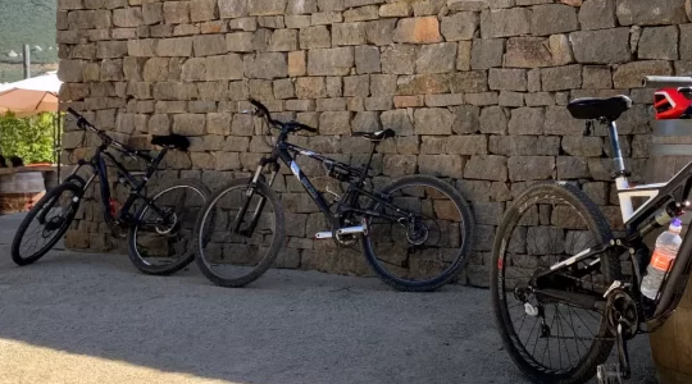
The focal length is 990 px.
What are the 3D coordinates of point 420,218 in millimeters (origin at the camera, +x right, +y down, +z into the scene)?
(464, 162, 6096)

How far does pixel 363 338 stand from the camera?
193 inches

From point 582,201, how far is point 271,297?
2673 millimetres

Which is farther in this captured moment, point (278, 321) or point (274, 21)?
point (274, 21)

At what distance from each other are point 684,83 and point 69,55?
600 centimetres

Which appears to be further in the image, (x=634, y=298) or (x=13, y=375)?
(x=13, y=375)

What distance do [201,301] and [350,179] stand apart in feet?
3.90

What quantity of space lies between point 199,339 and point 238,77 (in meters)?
2.58

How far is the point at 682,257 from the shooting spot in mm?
3204

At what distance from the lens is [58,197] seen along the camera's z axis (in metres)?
7.69

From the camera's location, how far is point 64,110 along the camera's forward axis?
824 centimetres

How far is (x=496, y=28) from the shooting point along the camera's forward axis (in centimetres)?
575

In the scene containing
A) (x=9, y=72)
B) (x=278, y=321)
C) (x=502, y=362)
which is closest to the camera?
(x=502, y=362)

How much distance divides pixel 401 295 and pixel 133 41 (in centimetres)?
320

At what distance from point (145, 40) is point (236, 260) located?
1876 millimetres

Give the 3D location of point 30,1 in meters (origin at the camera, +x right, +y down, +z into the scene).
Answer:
(-17.56, -10.62, 55.96)

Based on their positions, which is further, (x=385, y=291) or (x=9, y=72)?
(x=9, y=72)

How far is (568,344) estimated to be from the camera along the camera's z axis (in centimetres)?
433

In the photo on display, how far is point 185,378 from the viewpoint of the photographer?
4366 mm

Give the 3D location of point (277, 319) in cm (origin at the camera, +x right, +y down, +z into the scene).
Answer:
(-37, 69, 543)

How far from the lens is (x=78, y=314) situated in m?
5.81

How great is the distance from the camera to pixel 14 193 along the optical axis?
11720 mm

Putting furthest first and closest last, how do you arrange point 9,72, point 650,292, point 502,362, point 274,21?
1. point 9,72
2. point 274,21
3. point 502,362
4. point 650,292
